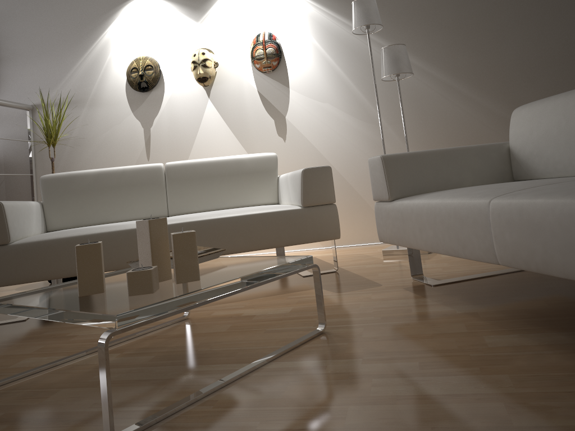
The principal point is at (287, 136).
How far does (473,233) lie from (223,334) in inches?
35.9

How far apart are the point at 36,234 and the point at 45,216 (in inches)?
8.5

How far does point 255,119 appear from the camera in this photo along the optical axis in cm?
395

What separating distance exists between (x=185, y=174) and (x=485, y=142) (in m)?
2.13

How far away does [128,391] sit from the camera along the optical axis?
1.28m

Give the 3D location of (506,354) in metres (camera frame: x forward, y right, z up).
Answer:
(1.23, 0.55, -0.55)

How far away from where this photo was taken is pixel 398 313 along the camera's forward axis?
5.65ft

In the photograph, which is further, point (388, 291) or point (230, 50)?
point (230, 50)

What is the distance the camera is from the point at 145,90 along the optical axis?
4.15 m

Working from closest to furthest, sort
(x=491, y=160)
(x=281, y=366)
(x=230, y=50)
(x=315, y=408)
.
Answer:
(x=315, y=408)
(x=281, y=366)
(x=491, y=160)
(x=230, y=50)

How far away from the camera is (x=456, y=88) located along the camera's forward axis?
143 inches

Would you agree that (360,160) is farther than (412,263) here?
Yes

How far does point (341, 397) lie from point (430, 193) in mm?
1014

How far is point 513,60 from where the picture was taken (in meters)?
3.55

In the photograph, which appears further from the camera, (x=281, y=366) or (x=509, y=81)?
(x=509, y=81)

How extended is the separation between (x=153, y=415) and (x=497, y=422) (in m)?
0.72

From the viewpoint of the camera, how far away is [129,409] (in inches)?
45.9

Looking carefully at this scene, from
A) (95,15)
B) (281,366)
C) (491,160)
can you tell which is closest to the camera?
(281,366)

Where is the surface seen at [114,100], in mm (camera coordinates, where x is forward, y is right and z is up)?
(4247, -1491, 317)

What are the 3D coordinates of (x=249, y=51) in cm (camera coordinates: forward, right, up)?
(401, -31, 69)

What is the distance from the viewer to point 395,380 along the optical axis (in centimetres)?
115

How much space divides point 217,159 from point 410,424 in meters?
2.38

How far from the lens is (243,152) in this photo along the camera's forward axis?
13.0 ft
